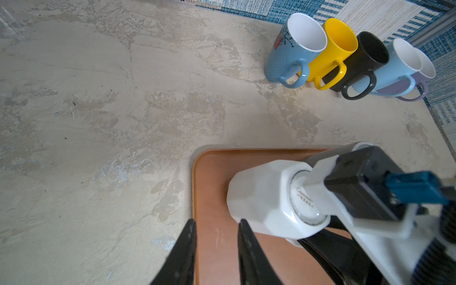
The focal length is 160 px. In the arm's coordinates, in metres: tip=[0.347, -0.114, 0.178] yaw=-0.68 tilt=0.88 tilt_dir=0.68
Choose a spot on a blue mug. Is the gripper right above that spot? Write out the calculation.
Blue mug: at (290, 58)
Spot straight below the gripper: (191, 217)
Offset right in the picture ≈ 0.155 m
Offset up in the picture ≈ 0.244 m
Picture right, in the arm's axes = (cos(yaw), sin(yaw)) = (cos(-0.68), sin(-0.68)) = (0.778, -0.629)
Picture up, in the arm's axes = (-sin(yaw), cos(yaw)) = (0.629, 0.778)
Move = offset right × picture right + offset up × picture up = 0.155 × (0.778, -0.629) + 0.244 × (0.629, 0.778) = (0.274, 0.092) m
Target = tip + move = (0.347, -0.114) + (0.274, 0.092) = (0.621, -0.022) m
Length of the move = √(0.274² + 0.092²) = 0.289 m
Lined up (within 0.02 m)? 0.289 ≥ 0.02, so no
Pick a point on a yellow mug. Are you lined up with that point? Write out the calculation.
Yellow mug: at (342, 40)
Spot straight below the gripper: (191, 217)
Offset right in the picture ≈ 0.294 m
Offset up in the picture ≈ 0.317 m
Picture right, in the arm's axes = (cos(yaw), sin(yaw)) = (cos(-0.68), sin(-0.68)) = (0.778, -0.629)
Picture up, in the arm's axes = (-sin(yaw), cos(yaw)) = (0.629, 0.778)
Move = offset right × picture right + offset up × picture up = 0.294 × (0.778, -0.629) + 0.317 × (0.629, 0.778) = (0.428, 0.062) m
Target = tip + move = (0.347, -0.114) + (0.428, 0.062) = (0.775, -0.052) m
Length of the move = √(0.428² + 0.062²) = 0.432 m
Lined up (within 0.02 m)? 0.432 ≥ 0.02, so no
